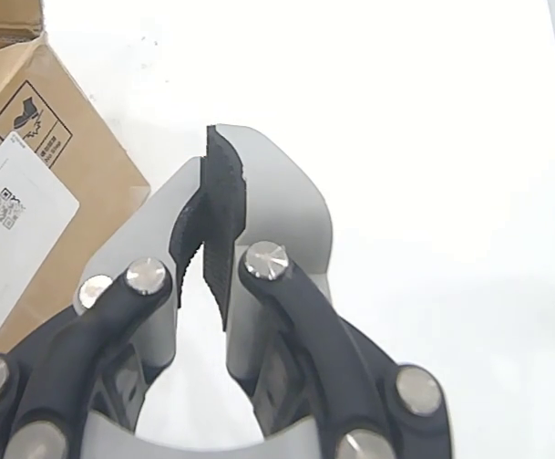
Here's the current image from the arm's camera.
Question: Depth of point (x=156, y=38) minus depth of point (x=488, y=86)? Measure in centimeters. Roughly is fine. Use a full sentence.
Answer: The depth of point (x=156, y=38) exceeds that of point (x=488, y=86) by 9 cm.

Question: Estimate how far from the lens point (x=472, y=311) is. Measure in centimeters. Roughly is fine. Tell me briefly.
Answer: The distance from the camera to point (x=472, y=311) is 28 cm.

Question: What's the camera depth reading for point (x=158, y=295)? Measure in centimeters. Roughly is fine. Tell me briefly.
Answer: The image puts point (x=158, y=295) at a depth of 8 cm.

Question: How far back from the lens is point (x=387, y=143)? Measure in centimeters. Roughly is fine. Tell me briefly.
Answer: Point (x=387, y=143) is at a depth of 33 cm.

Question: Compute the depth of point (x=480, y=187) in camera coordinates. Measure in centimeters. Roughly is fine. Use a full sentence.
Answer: In this image, the depth of point (x=480, y=187) is roughly 31 cm.

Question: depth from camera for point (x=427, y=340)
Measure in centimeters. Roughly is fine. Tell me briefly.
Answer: From the lens, point (x=427, y=340) is about 27 cm away.

